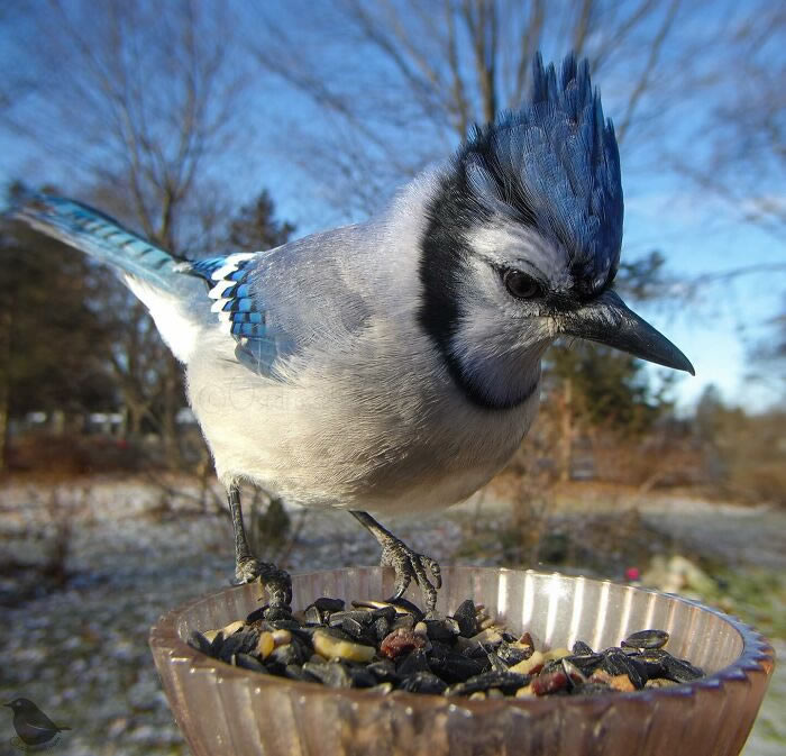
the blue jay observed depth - 238 millimetres
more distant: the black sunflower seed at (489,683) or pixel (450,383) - pixel (450,383)
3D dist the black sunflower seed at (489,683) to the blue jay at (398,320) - 83 millimetres
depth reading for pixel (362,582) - 244 millimetres
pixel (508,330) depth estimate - 233 millimetres
